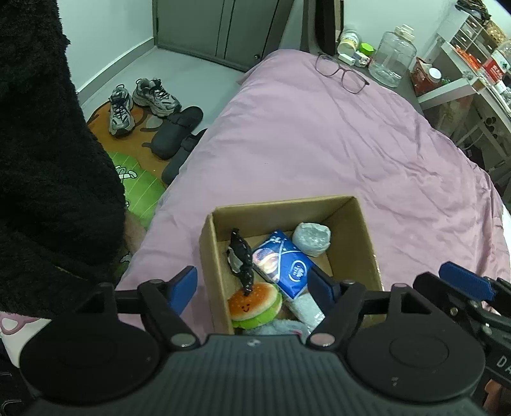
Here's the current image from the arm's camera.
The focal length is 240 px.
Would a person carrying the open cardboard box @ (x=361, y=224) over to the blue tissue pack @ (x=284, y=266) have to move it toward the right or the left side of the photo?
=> left
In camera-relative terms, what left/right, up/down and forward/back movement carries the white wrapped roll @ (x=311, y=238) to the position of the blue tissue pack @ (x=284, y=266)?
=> left 3.1 cm, down 3.0 cm, back 0.1 cm
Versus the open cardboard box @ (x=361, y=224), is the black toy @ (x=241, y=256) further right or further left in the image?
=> left
